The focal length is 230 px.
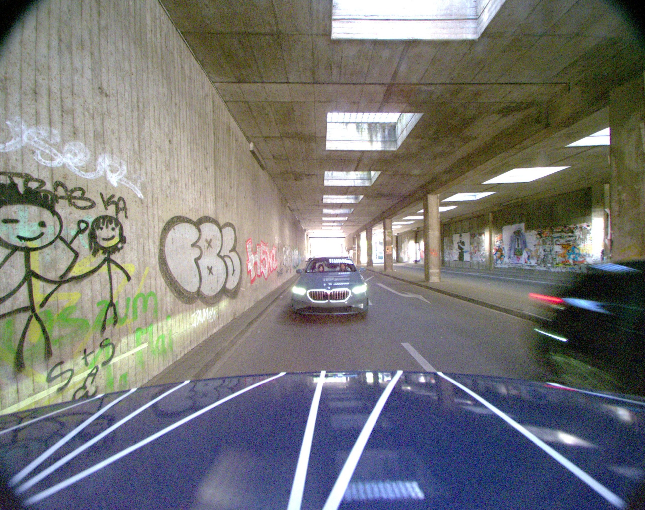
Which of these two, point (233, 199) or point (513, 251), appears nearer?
point (233, 199)

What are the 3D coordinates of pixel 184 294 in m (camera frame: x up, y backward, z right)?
(-0.58, -3.54, -2.18)

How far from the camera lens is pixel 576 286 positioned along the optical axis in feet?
6.98

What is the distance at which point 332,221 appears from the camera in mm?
22362

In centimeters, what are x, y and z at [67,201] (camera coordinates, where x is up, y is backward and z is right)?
(48, -191, -217)

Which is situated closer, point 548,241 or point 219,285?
point 219,285

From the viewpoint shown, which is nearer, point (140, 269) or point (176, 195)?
point (140, 269)

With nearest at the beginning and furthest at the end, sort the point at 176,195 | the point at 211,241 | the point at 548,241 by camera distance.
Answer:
the point at 176,195 < the point at 211,241 < the point at 548,241

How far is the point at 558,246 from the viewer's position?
12.8 m

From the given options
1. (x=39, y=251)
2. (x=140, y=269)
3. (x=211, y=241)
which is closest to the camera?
(x=39, y=251)

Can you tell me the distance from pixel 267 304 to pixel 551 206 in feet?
54.6

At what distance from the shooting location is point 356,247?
35.4m

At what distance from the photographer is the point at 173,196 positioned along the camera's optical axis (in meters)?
3.27

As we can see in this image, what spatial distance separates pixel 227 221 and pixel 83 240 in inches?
126

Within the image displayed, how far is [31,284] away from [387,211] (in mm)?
17225

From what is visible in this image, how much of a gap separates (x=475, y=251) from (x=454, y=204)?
683 centimetres

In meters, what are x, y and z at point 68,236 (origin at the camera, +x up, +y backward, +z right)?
(0.18, -1.93, -2.17)

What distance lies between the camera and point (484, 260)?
18.7 meters

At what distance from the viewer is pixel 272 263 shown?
386 inches

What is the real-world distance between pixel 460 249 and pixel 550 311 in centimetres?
2227

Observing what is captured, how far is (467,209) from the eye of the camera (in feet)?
58.7

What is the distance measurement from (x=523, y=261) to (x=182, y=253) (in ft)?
63.1

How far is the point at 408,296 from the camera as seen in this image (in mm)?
8541
